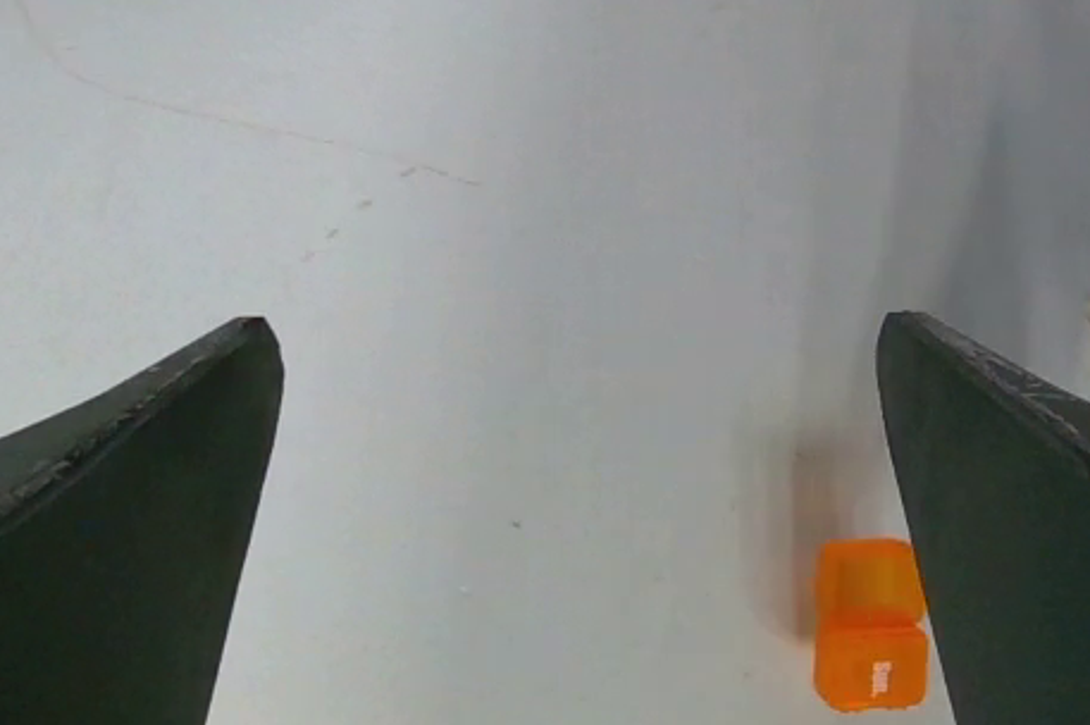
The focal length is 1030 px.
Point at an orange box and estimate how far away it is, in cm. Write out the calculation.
Location: (874, 649)
Endpoints: (871, 540), (871, 709)
Size in the image = 709 - 540 = 169 px
Real size: about 6.0 cm
Depth = focal length * real size / size in the image = 1030 * 6.0 / 169 = 36.6 cm
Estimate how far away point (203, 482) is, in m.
0.119
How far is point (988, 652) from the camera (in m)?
0.109
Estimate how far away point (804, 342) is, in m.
0.420
